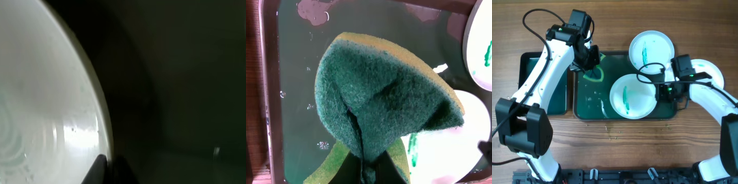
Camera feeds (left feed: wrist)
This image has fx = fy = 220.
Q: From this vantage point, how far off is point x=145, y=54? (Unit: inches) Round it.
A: It's about 4 in away.
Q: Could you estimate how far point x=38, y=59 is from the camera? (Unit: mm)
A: 111 mm or so.
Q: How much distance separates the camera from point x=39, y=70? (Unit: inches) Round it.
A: It's roughly 4 in from the lens.
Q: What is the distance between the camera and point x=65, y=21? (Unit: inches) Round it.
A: 4 in from the camera.
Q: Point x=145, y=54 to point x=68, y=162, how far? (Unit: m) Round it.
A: Roughly 0.08 m in a straight line.
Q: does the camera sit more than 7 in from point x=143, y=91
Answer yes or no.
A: no
